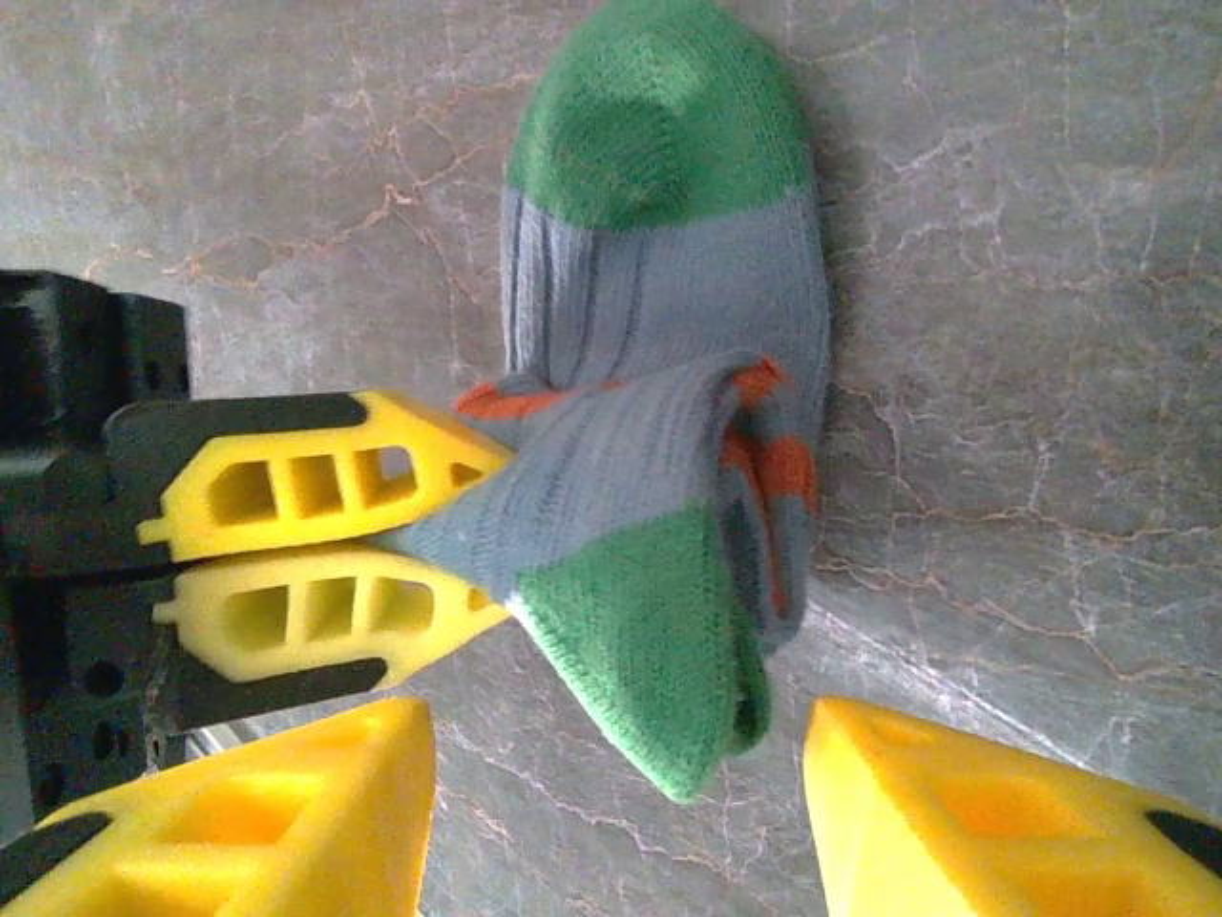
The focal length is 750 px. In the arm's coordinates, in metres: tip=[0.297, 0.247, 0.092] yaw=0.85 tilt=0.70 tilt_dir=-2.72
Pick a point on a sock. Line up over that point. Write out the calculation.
Sock: at (669, 383)
Where the gripper would land: (683, 688)
Error right in the picture: about -0.017 m
Error up in the picture: about 0.041 m
Picture right, in the arm's axes = (cos(yaw), sin(yaw)) = (cos(0.85), sin(0.85)) = (0.660, 0.751)
Picture up, in the arm's axes = (-sin(yaw), cos(yaw)) = (-0.751, 0.660)
Move = error right * picture right + error up * picture up = -0.017 * (0.660, 0.751) + 0.041 * (-0.751, 0.660) = (-0.042, 0.014) m
Goal = tip + move = (0.297, 0.247) + (-0.042, 0.014) = (0.255, 0.261) m
Length of the move = sqrt((-0.042)^2 + 0.014^2) = 0.044 m
Lined up before moving (within 0.02 m)? 0.044 >= 0.02, so no
